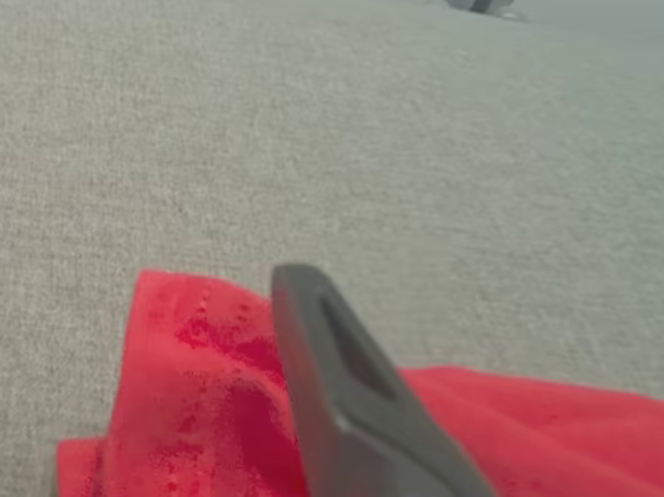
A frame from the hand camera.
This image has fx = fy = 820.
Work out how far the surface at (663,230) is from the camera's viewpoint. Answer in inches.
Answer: 11.2 inches from the camera.
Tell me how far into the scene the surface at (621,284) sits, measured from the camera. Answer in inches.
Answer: Somewhere near 10.0 inches.
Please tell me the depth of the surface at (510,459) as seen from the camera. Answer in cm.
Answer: Approximately 16.7 centimeters.
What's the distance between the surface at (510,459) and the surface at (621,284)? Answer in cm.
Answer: Just about 10.4 centimeters.
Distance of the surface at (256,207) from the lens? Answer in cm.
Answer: 22.6 centimeters from the camera.
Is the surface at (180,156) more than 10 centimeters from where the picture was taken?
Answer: yes
